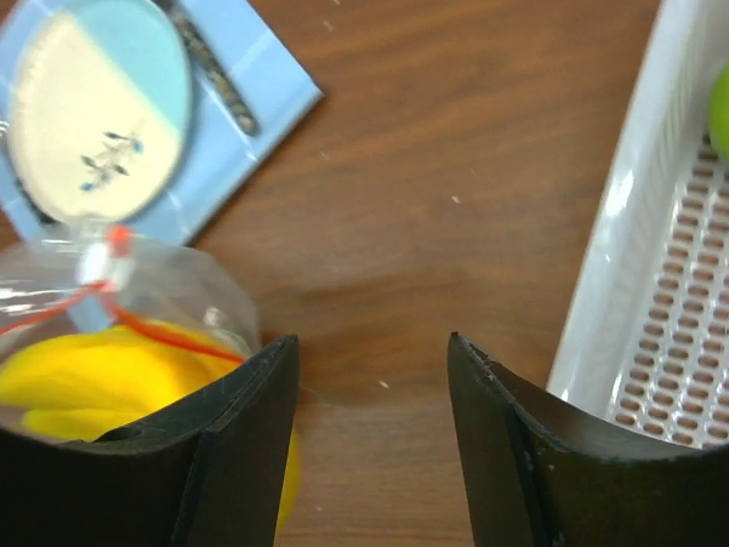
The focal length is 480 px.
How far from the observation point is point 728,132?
0.233 meters

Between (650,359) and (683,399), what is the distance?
29 mm

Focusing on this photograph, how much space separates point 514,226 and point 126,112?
1.111ft

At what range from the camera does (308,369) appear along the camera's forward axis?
1.183ft

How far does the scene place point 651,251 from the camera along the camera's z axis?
273mm

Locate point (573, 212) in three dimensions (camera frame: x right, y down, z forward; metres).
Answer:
(0.132, -0.038, 0.299)

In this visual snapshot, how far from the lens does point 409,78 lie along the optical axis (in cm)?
33.9

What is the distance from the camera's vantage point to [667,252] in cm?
27.5

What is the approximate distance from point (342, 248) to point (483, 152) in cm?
11.9

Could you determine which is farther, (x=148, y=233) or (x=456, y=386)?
(x=148, y=233)

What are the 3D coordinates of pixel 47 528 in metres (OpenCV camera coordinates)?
(-0.029, 0.023, 0.043)

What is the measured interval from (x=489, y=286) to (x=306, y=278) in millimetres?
136

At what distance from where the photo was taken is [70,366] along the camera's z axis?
21.1cm

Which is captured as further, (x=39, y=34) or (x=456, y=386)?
(x=39, y=34)

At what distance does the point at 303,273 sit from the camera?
36.4 centimetres

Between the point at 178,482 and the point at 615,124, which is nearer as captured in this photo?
the point at 178,482

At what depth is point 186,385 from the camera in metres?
0.190

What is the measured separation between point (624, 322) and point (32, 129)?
522 mm

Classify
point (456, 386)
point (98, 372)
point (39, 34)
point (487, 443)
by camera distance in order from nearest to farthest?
point (487, 443) < point (456, 386) < point (98, 372) < point (39, 34)

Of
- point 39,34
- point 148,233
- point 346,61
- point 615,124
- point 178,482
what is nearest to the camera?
point 178,482

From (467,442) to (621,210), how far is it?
13.1 centimetres

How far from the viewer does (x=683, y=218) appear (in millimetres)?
273

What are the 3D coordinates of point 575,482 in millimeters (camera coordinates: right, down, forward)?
(25, 25, 55)
